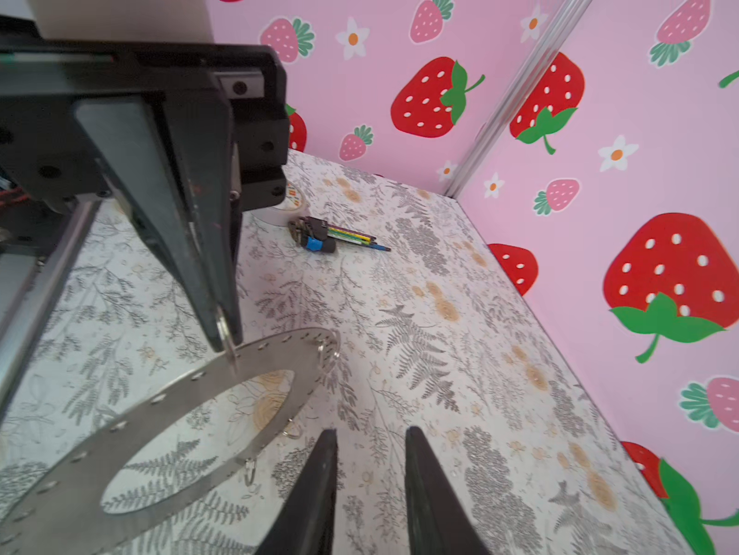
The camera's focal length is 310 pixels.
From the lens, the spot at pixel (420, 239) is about 24.5 in away.
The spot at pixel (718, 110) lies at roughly 17.7 in from the camera.
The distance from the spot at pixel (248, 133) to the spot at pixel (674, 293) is 24.8 in.
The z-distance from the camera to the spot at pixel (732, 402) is 16.3 in.
